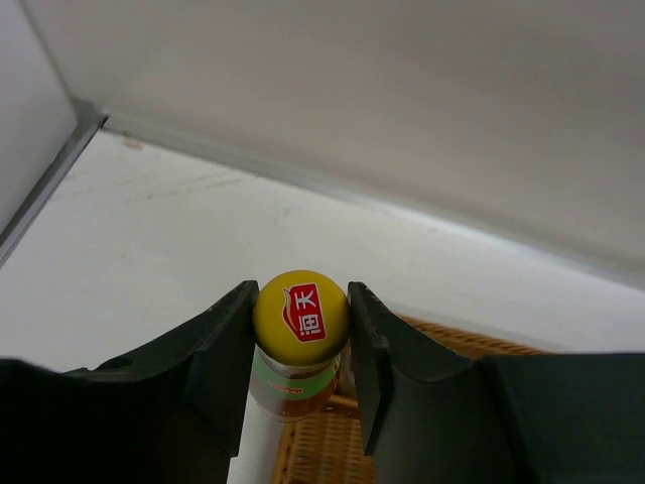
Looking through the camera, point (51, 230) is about 0.495 metres away.
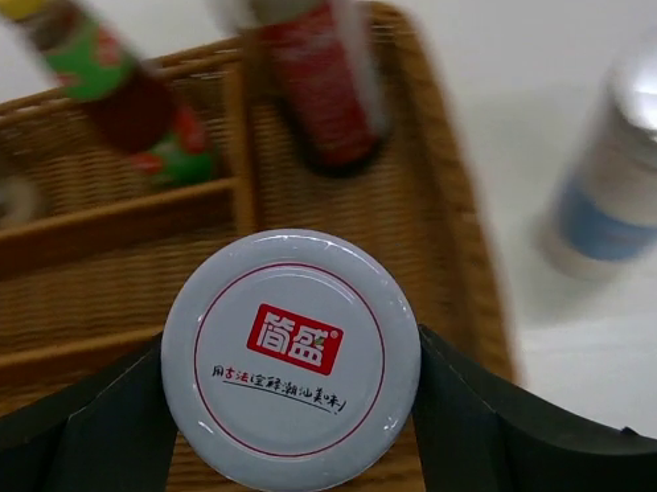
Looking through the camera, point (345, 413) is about 0.113 metres away.
